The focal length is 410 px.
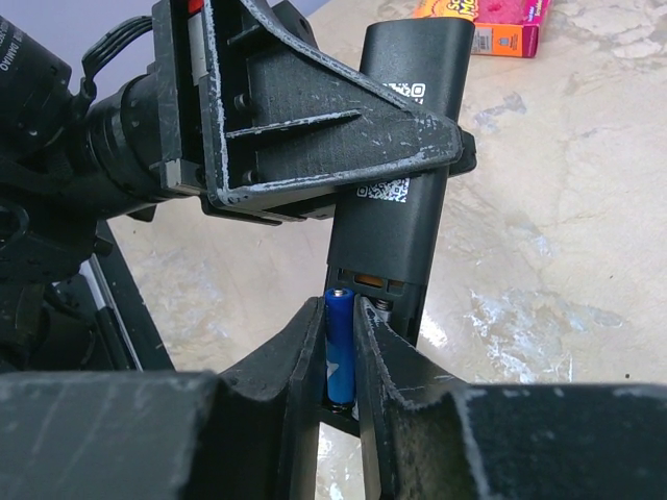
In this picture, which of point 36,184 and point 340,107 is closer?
point 340,107

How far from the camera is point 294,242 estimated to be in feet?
1.438

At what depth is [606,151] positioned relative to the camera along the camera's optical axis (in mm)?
387

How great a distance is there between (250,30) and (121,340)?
1.320 ft

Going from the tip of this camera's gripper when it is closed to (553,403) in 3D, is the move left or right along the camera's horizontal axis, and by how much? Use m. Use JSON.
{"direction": "right", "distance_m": 0.019}

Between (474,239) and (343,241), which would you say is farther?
(474,239)

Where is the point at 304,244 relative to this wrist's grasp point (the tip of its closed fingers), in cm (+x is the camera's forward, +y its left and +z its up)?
(28.4, 3.7, 3.1)

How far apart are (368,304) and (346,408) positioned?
4.5 centimetres

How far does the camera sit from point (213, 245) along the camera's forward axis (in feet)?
1.533

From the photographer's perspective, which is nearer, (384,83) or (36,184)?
(384,83)

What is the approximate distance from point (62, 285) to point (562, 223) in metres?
0.542

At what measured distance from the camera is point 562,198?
0.379 metres

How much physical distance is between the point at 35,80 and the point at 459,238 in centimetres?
33.0

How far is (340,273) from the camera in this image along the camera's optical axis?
14.7 centimetres

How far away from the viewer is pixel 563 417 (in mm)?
32

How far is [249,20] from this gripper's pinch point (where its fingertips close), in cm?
11.0

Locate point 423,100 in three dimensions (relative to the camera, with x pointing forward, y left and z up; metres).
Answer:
(0.135, -0.027, 0.051)

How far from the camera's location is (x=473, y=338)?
34.5 cm

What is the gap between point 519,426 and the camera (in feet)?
0.104

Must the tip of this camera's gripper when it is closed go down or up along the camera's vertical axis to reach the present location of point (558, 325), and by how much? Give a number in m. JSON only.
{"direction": "down", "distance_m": 0.038}

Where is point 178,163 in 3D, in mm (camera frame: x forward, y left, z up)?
(140, 56, 32)

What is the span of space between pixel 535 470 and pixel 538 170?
42.1 cm

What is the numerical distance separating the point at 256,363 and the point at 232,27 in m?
0.131

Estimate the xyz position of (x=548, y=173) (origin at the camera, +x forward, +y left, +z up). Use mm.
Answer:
(394, -200, 80)

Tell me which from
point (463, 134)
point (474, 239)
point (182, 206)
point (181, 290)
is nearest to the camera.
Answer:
point (463, 134)

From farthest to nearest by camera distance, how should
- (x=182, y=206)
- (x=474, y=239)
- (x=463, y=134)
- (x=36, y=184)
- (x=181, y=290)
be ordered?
1. (x=182, y=206)
2. (x=181, y=290)
3. (x=474, y=239)
4. (x=36, y=184)
5. (x=463, y=134)

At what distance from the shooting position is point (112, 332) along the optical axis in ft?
1.461
